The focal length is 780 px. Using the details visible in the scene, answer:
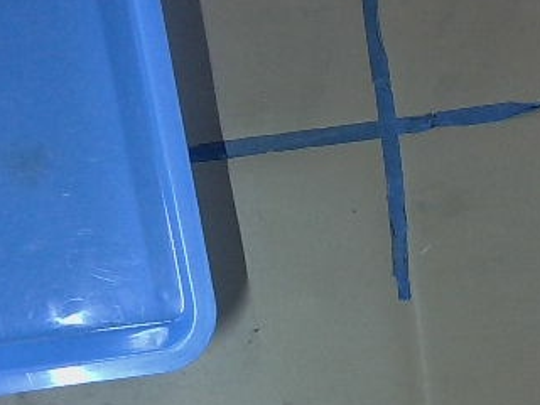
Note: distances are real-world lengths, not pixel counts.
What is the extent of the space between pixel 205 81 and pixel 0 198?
0.140m

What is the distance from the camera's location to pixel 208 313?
1.453 ft

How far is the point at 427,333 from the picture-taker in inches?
18.20

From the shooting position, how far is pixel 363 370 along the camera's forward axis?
0.470m

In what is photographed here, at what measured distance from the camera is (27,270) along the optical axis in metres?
0.488

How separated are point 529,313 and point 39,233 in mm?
296

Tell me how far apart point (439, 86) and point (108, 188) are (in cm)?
20.1

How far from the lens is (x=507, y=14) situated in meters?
0.438

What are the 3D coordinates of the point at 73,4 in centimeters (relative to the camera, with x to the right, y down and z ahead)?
(-10.8, -10.9, 46.6)

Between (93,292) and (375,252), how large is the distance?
0.562ft

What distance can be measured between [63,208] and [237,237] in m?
0.103

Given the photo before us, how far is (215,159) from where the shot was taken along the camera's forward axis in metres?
0.466

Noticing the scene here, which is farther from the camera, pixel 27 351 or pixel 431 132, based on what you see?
pixel 27 351

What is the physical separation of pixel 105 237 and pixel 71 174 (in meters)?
0.041

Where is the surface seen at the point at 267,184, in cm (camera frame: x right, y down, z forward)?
(-0.1, -1.0, 46.5)

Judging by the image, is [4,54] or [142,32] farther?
[4,54]

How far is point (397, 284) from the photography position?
0.461 metres

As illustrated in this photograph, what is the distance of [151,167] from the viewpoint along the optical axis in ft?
1.542

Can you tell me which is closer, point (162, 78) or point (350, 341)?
point (162, 78)

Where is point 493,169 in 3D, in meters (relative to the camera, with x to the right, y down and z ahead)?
(0.129, -0.020, 0.448)

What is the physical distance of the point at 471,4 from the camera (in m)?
0.440
